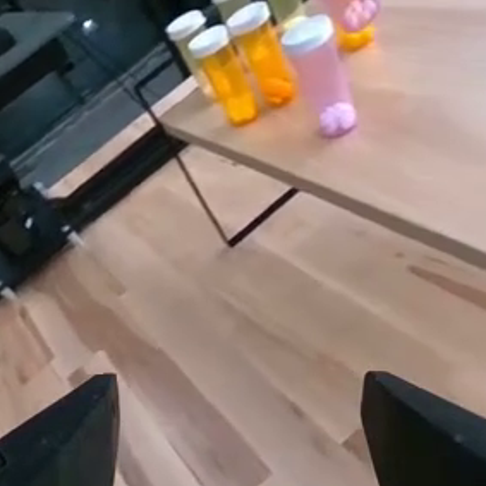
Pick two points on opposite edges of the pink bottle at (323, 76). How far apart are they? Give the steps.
Actual size ≈ 2.4 cm
Endpoints: (298, 83), (343, 71)
Size in the image = √((343 - 298)² + (83 - 71)²) = 47 px
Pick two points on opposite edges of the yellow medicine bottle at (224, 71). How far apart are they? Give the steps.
Actual size ≈ 6.3 cm
Endpoints: (204, 31), (248, 120)
Size in the image = √((248 - 204)² + (120 - 31)²) = 99 px
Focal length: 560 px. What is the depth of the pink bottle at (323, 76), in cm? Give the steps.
Depth = focal length × actual size / size in the image = 560 × 2.4 / 47 = 28.6 cm
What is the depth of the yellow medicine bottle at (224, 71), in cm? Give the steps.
Depth = focal length × actual size / size in the image = 560 × 6.3 / 99 = 35.6 cm
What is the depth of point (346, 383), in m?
0.39
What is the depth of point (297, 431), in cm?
37.8
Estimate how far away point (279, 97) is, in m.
0.38
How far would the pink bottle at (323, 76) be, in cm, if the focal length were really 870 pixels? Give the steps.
Depth = focal length × actual size / size in the image = 870 × 2.4 / 47 = 44.4 cm
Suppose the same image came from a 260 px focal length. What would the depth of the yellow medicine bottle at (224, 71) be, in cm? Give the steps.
Depth = focal length × actual size / size in the image = 260 × 6.3 / 99 = 16.5 cm
